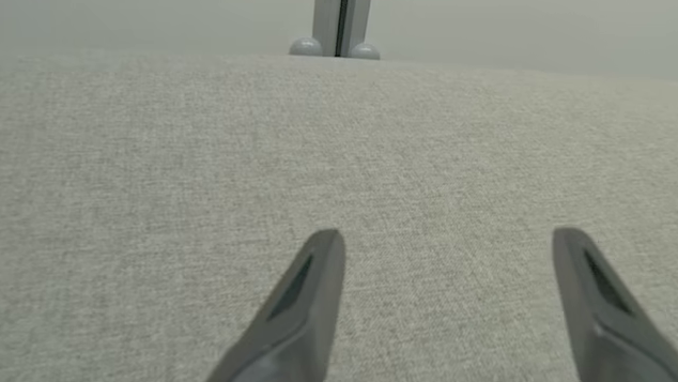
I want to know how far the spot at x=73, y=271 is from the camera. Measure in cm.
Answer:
16.4 centimeters
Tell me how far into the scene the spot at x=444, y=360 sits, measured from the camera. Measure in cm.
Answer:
14.6 centimeters
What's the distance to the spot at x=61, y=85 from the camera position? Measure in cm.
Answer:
25.8 centimeters
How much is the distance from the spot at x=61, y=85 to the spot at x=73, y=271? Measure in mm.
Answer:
126 millimeters
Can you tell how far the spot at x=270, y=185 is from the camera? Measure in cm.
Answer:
20.1 centimeters
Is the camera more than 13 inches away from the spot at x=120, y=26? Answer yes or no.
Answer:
yes
